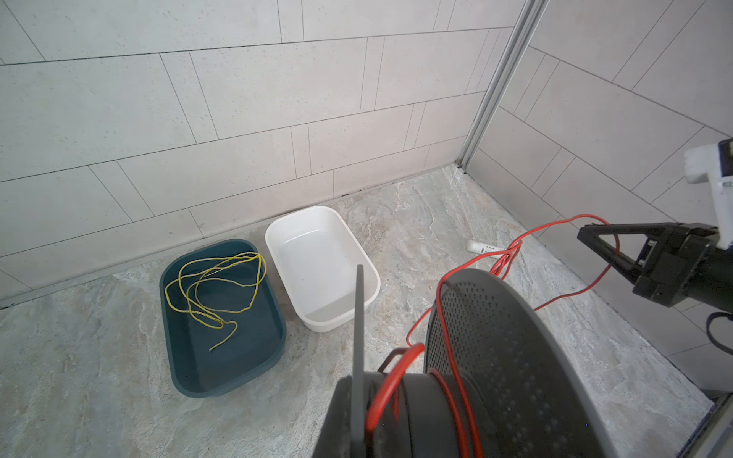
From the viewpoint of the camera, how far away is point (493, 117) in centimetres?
73.1

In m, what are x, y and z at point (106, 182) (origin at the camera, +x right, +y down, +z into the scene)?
(-0.417, -0.099, 0.432)

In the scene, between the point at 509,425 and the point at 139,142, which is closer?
the point at 509,425

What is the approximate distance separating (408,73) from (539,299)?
0.54 m

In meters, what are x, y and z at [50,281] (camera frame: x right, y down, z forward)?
(-0.594, 0.067, 0.500)

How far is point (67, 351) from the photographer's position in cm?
42.2

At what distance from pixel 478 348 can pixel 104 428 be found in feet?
1.73

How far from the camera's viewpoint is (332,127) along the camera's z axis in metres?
0.56

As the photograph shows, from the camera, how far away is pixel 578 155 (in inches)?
23.08

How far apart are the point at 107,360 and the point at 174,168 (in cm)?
31.9

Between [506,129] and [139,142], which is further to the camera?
[506,129]

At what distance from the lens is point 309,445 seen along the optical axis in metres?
0.38

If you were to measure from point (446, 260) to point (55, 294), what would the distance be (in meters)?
0.78

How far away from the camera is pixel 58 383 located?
395mm

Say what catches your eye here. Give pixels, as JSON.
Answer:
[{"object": "yellow wire", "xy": [201, 316]}]

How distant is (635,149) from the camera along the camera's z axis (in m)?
0.51

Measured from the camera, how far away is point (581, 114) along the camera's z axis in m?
0.56
